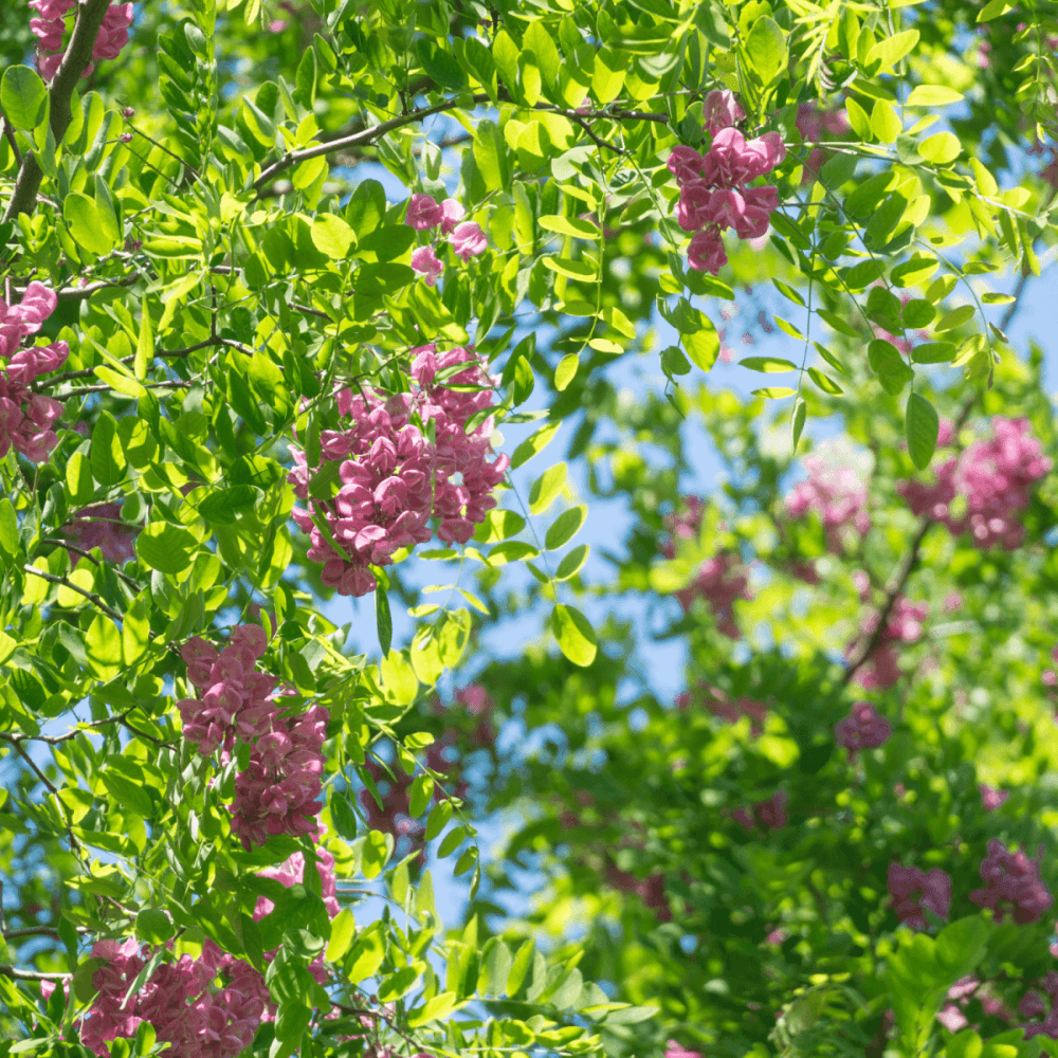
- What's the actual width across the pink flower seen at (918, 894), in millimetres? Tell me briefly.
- The pink flower seen at (918, 894) is roughly 67 millimetres across.
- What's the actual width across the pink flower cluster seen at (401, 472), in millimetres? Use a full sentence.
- The pink flower cluster seen at (401, 472) is roughly 109 millimetres across.
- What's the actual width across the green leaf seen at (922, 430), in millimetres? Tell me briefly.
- The green leaf seen at (922, 430) is roughly 19 millimetres across.
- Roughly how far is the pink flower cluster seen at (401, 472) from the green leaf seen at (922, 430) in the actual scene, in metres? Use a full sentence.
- Measured point to point, the pink flower cluster seen at (401, 472) and the green leaf seen at (922, 430) are 0.308 metres apart.
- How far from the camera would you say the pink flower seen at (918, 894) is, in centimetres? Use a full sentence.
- In this image, the depth of the pink flower seen at (918, 894) is roughly 165.9 centimetres.
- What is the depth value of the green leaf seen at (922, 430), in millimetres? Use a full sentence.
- Measured from the camera, the green leaf seen at (922, 430) is 1002 millimetres away.
